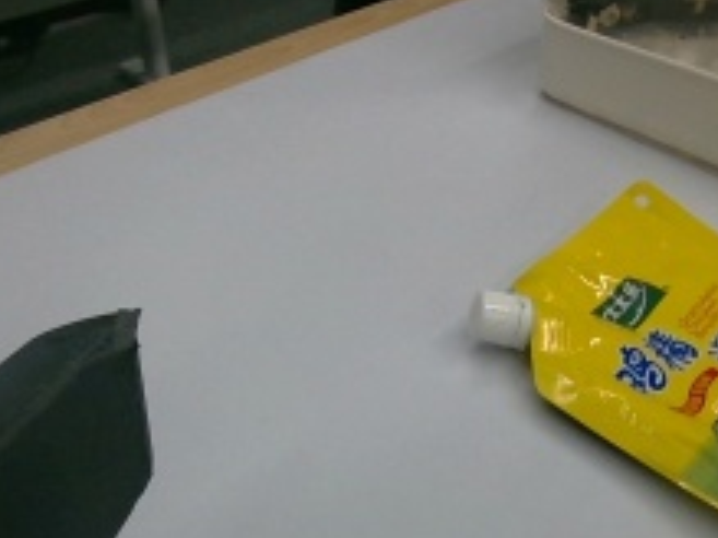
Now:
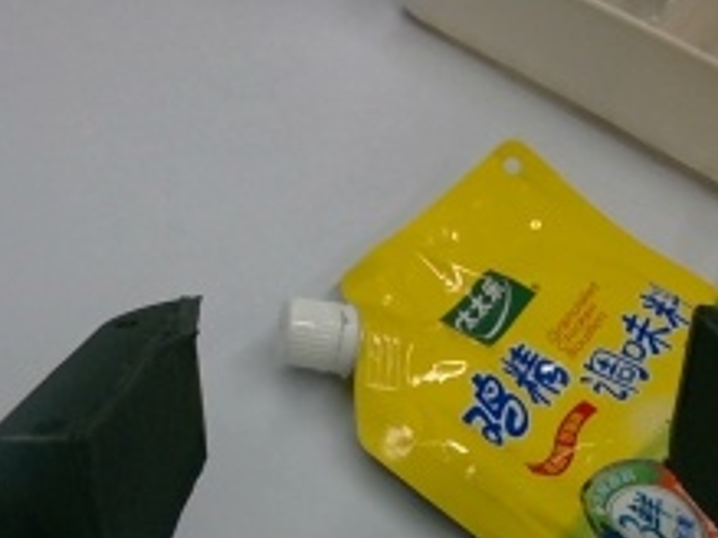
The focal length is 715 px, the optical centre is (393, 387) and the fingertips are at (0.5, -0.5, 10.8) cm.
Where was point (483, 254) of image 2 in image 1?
[622, 266]
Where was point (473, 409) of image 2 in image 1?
[622, 370]
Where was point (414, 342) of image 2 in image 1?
[572, 327]
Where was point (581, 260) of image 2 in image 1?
[704, 269]
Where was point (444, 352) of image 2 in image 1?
[596, 333]
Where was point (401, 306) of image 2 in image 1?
[560, 303]
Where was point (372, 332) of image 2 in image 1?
[541, 319]
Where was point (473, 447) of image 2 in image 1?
[625, 395]
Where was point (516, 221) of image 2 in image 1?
[647, 242]
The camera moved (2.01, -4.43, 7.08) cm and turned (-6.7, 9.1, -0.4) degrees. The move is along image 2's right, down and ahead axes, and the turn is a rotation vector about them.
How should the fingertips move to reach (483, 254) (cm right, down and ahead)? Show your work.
In image 1: (622, 266)
Lens distortion: small
Corrected for the turn = (622, 266) rotated by (6.7, -9.1, 0.4) degrees = (507, 185)
Shift in y = 185 − 254 = -69 px
Pixels from centre = 185 − 387 = -202 px
Depth = (focal length × move down − pixels from centre × move ahead) ÷ shift = (715 × (-4.43) − (-202) × 7.08) ÷ (-69) = (-3167.45 − (-1430.16)) ÷ (-69) = -1737.29 ÷ (-69) = 25.2 cm
Right of the camera = (x − centre x) × depth ÷ focal length = (483 − 393) × 25.2 ÷ 715 = 3.2 cm
Down from the camera = (y − centre y) × depth ÷ focal length = (254 − 387) × 25.2 ÷ 715 = -4.7 cm
Offset = (right, down, depth) − fingertips = (3.2, -4.7, 25.2) − (0.5, -0.5, 10.8) = (2.7, -4.2, 14.4) cm
Between the fingers? no
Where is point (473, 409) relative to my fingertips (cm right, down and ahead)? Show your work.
In image 1: (622, 370)
Lens distortion: small
Corrected for the turn = (622, 370) rotated by (6.7, -9.1, 0.4) degrees = (504, 289)
Shift in y = 289 − 409 = -120 px
Pixels from centre = 289 − 387 = -98 px
Depth = (focal length × move down − pixels from centre × move ahead) ÷ shift = (715 × (-4.43) − (-98) × 7.08) ÷ (-120) = (-3167.45 − (-693.84)) ÷ (-120) = -2473.61 ÷ (-120) = 20.6 cm
Right of the camera = (x − centre x) × depth ÷ focal length = (473 − 393) × 20.6 ÷ 715 = 2.3 cm
Down from the camera = (y − centre y) × depth ÷ focal length = (409 − 387) × 20.6 ÷ 715 = 0.6 cm
Offset = (right, down, depth) − fingertips = (2.3, 0.6, 20.6) − (0.5, -0.5, 10.8) = (1.8, 1.1, 9.8) cm
Between the fingers? no
